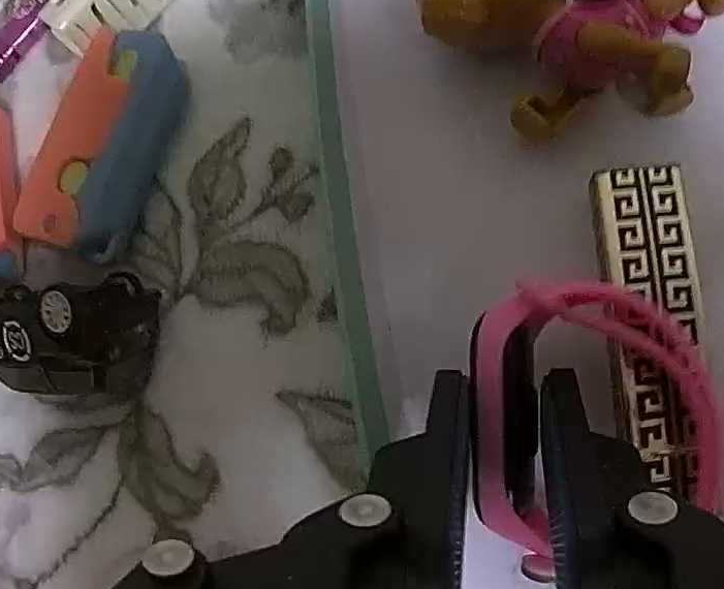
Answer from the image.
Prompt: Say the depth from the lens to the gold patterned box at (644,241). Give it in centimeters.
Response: 12.6

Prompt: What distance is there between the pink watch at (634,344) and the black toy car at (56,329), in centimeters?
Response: 12.9

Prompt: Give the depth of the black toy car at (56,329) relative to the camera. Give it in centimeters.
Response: 14.1

